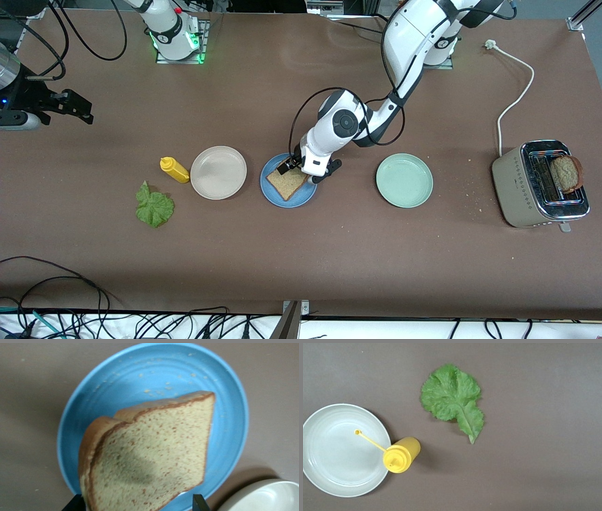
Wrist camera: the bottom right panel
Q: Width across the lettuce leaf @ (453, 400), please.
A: 14.6 centimetres, roughly.
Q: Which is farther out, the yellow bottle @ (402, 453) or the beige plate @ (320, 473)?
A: The beige plate.
